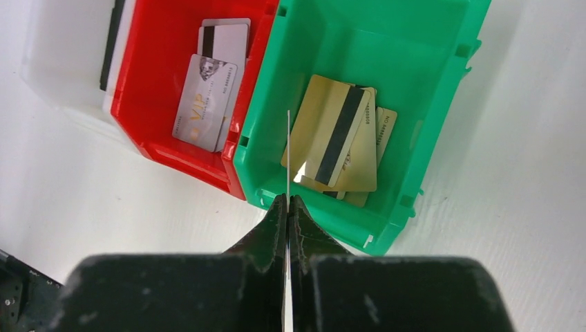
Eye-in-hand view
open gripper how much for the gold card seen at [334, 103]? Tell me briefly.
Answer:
Something like 5.3cm.
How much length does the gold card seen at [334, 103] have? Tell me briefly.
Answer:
About 8.4cm.
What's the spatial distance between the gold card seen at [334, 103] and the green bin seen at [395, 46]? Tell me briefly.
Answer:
~6.6cm
